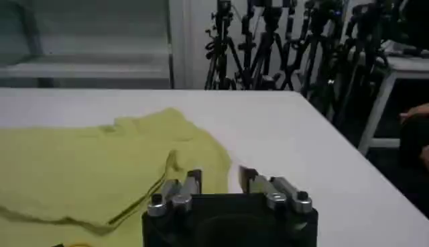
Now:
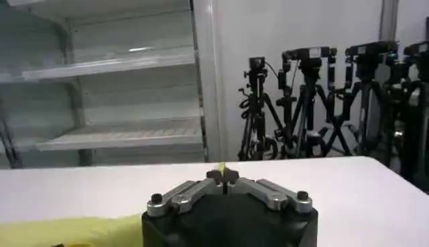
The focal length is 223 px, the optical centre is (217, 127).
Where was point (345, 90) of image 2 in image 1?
[300, 41]
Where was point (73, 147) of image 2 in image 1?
[36, 75]
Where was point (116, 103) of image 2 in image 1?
[78, 33]
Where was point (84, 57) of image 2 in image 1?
out of view
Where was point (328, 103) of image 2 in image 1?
[283, 51]
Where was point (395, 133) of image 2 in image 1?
[329, 81]
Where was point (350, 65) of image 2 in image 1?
[307, 18]
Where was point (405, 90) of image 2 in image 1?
[346, 46]
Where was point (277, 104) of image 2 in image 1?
[239, 48]
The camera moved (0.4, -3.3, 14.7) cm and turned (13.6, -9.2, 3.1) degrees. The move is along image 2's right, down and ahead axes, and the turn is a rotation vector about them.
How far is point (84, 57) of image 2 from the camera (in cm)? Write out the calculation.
In image 1: out of view, so can't triangulate
Estimated depth ≈ 141.4 cm
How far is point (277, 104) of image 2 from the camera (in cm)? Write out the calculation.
In image 1: (239, 48)
Lens distortion: small
Corrected for the turn = (239, 48) rotated by (-13.6, 9.2, -3.1) degrees = (271, 101)
Parallax in x = 271 − 277 = -6 px, too small to triangulate
Estimated depth ≈ 106.0 cm
